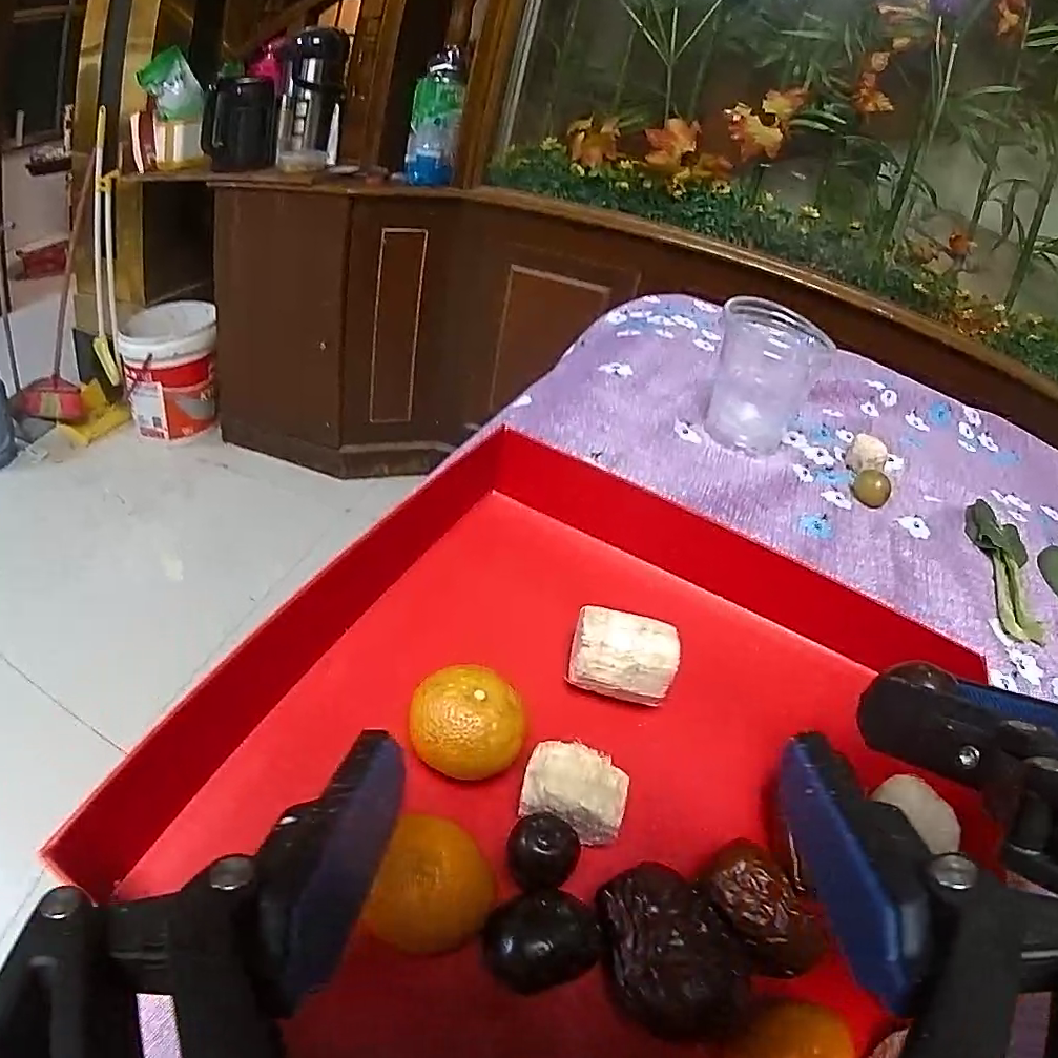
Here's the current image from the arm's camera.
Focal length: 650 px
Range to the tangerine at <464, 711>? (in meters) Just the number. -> 0.165
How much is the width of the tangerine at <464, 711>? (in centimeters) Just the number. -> 3.2
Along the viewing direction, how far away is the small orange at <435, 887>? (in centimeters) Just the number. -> 13.0
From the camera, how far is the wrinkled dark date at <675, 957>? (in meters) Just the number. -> 0.128
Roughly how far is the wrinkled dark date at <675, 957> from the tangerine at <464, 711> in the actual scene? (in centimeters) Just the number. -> 8.2
